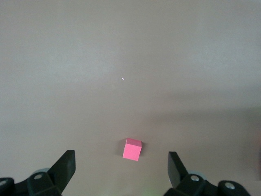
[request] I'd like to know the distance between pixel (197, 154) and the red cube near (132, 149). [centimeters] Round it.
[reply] Approx. 28cm.
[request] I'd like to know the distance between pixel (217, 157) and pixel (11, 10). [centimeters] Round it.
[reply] Approx. 99cm.
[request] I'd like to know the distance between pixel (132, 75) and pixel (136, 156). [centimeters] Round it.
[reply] Approx. 31cm.
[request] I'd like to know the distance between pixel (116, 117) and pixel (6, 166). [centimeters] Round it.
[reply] Approx. 52cm.
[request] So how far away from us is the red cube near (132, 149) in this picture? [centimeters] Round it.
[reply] Approx. 60cm.
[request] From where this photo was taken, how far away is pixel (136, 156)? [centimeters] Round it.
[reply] Approx. 60cm.
